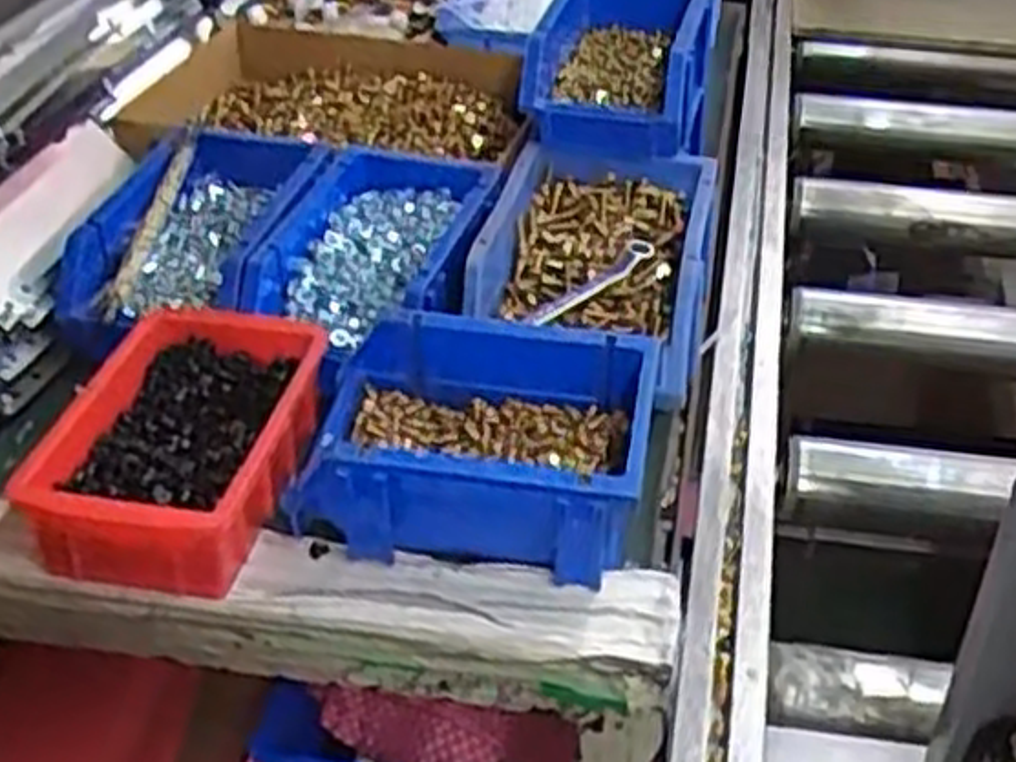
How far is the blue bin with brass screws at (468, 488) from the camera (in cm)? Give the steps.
Edge pixels: (320, 426), (645, 465)
Physical size ~ 15.5 cm
Apparent size = sqrt((645 - 320)**2 + (465 - 426)**2) = 327 px
Focal length ~ 1200 px
Distance = focal length * physical size / apparent size = 1200 * 15.5 / 327 = 56.9 cm
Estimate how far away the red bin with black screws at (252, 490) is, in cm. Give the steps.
Edge pixels: (18, 466), (299, 466)
Physical size ~ 13.5 cm
Apparent size = 299 - 18 = 281 px
Distance = focal length * physical size / apparent size = 1200 * 13.5 / 281 = 57.7 cm
